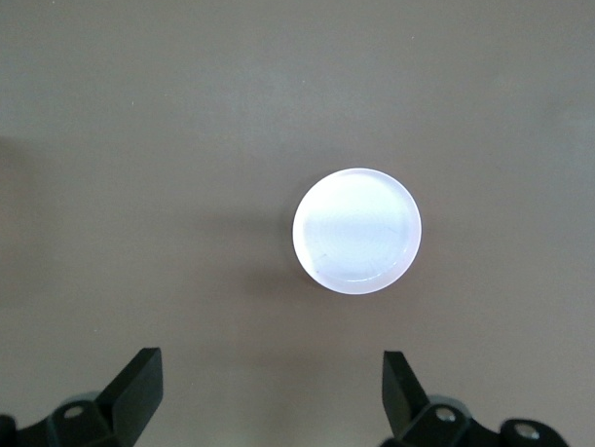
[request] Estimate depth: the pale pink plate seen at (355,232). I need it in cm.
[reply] Roughly 56.1 cm.
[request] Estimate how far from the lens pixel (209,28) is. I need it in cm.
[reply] The camera is 51.4 cm from pixel (209,28).
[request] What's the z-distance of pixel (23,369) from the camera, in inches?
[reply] The depth is 23.7 in.
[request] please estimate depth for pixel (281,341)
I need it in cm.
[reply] Somewhere near 59.3 cm.
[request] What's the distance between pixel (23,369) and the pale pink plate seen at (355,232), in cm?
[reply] Best guess: 57.1 cm.
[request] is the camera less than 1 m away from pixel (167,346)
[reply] yes
